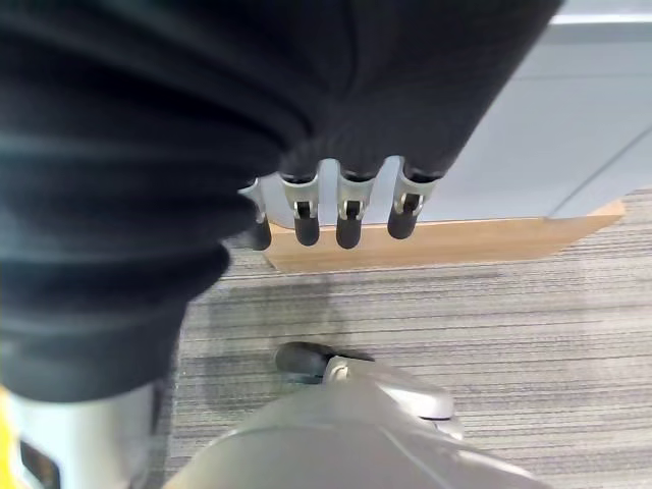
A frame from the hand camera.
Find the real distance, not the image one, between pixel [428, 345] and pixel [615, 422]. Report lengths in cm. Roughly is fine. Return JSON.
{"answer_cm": 31}
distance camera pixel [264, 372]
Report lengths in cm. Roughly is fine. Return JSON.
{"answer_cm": 55}
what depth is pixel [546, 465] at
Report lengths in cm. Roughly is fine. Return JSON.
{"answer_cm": 49}
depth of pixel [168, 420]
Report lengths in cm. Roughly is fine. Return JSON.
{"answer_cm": 55}
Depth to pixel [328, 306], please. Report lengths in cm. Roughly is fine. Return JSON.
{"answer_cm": 56}
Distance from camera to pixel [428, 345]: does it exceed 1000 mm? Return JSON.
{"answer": false}
